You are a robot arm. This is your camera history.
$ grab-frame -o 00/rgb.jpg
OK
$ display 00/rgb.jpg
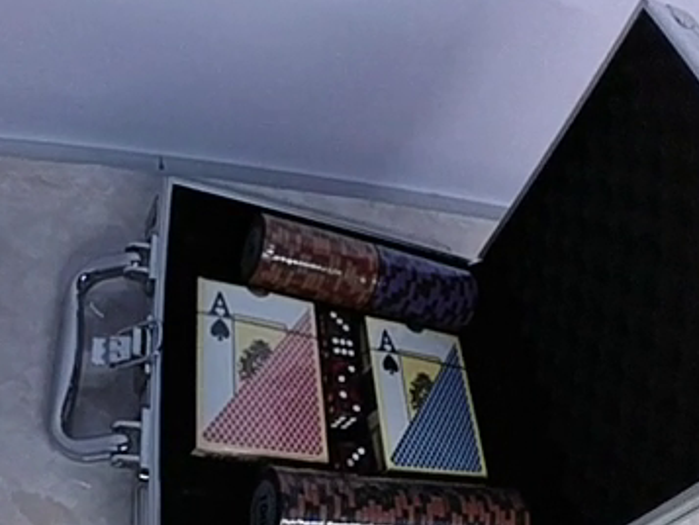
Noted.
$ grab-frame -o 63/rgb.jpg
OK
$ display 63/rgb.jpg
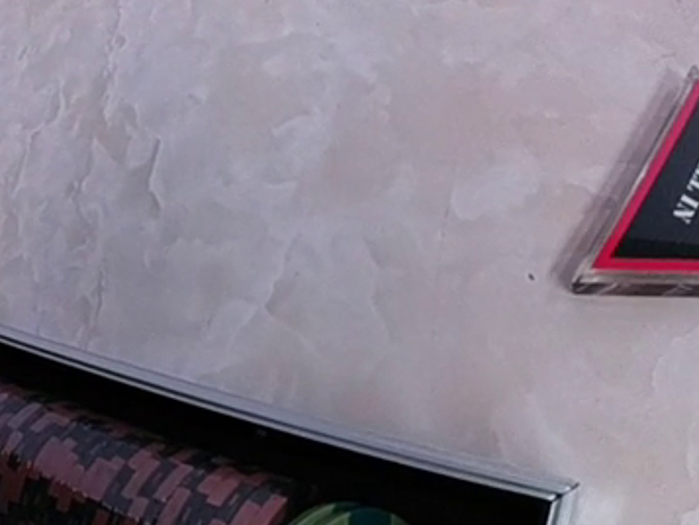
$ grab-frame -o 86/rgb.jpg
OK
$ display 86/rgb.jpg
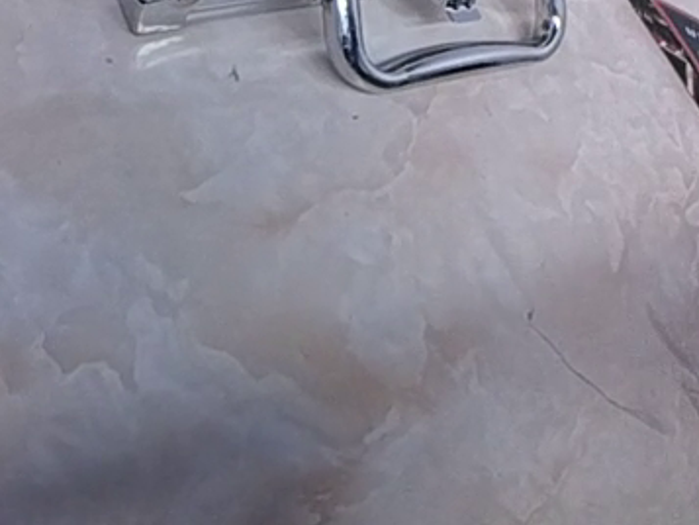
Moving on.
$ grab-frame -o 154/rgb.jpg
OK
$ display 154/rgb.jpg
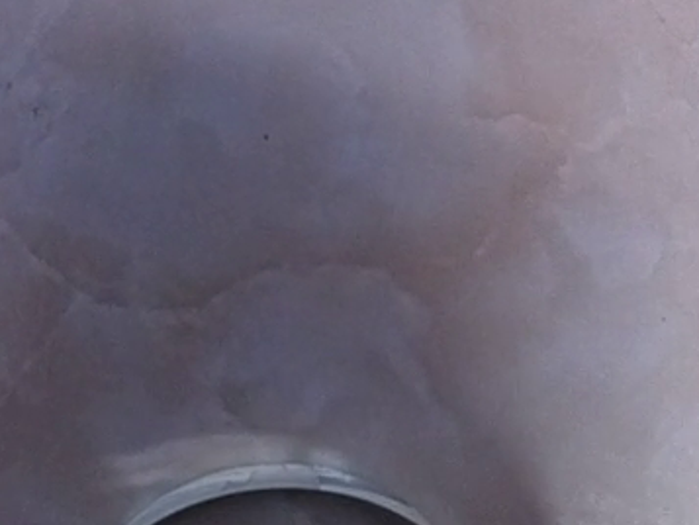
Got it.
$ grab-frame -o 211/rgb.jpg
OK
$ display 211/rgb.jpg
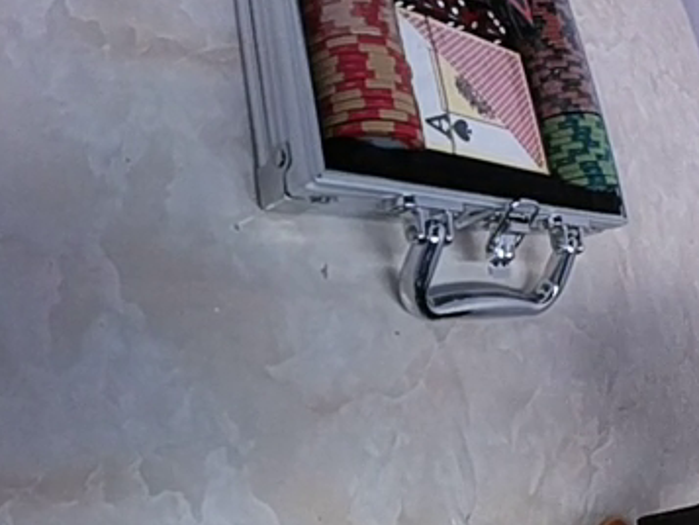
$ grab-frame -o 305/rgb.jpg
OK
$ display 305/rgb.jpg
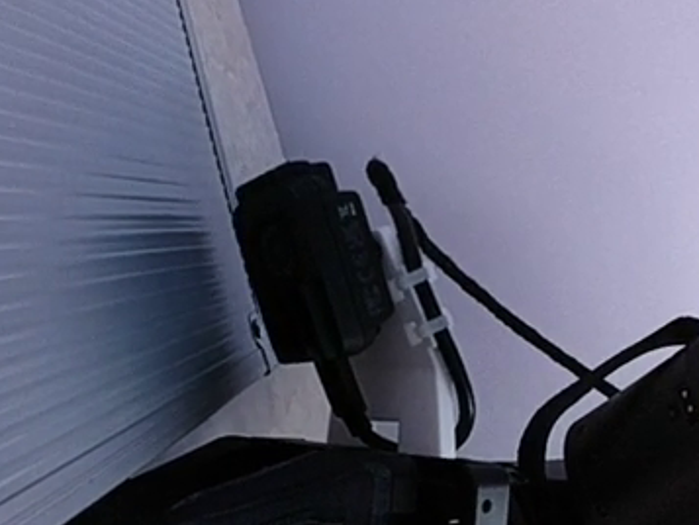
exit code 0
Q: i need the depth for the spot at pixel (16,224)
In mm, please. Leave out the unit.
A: 108
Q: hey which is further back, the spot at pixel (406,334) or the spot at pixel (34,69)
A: spot at pixel (406,334)
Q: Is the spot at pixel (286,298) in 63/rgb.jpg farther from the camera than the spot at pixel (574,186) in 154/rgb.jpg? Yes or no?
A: yes
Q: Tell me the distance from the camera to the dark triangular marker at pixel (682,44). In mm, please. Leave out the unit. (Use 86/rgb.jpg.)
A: 289
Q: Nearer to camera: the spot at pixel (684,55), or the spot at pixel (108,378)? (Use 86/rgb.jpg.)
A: spot at pixel (108,378)
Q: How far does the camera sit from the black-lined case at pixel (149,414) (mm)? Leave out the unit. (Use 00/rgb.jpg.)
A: 273
